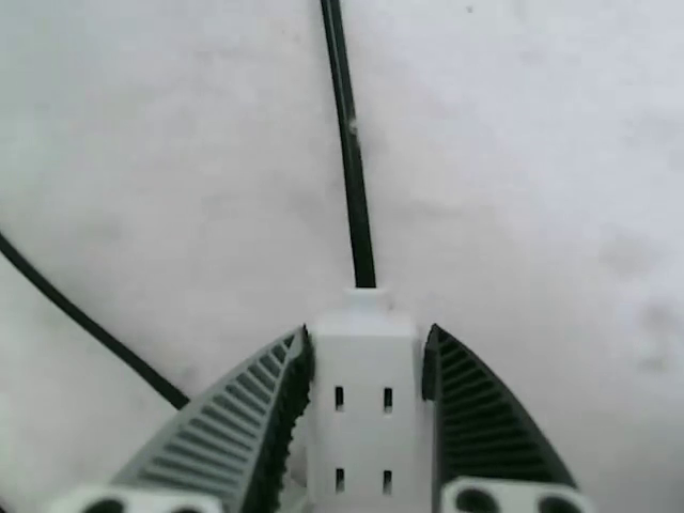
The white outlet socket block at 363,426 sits 0.121m from the camera.
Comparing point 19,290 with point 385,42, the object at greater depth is point 19,290.
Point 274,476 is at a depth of 0.090m.
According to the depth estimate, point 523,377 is 0.135m from the camera.
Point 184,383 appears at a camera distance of 0.145m.
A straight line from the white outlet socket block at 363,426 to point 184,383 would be 0.058m long.
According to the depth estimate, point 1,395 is 0.152m from the camera.
